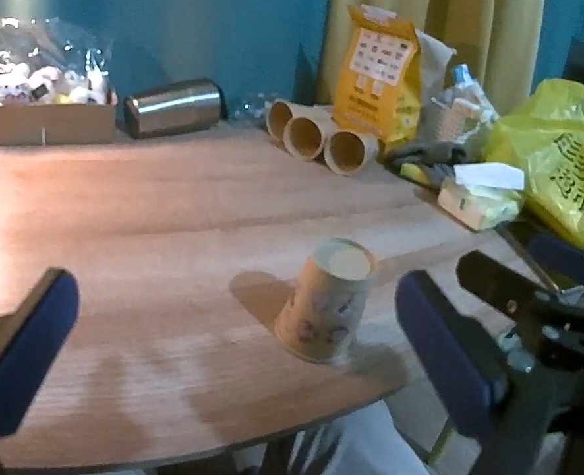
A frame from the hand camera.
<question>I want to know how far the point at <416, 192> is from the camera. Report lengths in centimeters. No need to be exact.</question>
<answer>That's 63 cm.</answer>
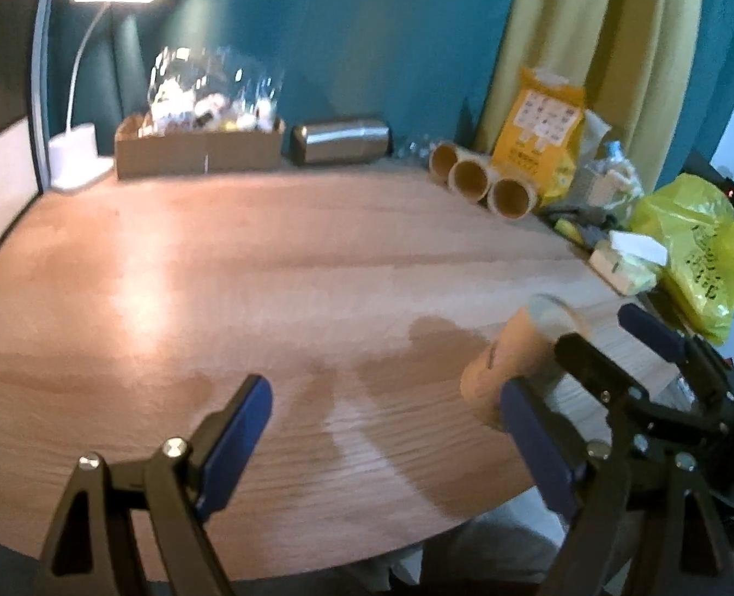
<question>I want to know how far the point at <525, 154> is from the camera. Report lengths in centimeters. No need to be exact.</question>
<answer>That's 52 cm.</answer>
